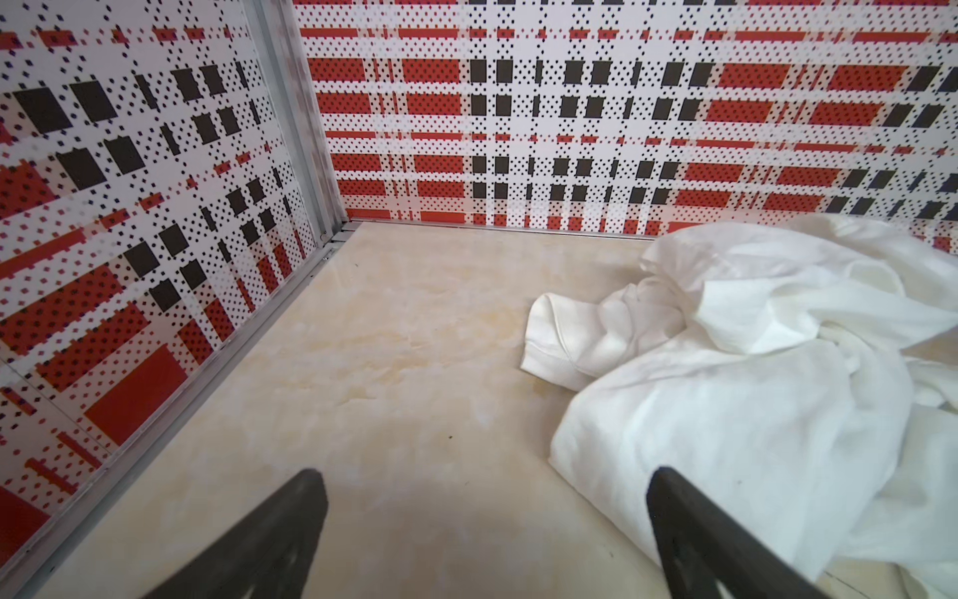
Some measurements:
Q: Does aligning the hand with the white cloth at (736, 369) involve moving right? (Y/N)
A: Y
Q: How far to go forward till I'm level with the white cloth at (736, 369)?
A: approx. 0.074 metres
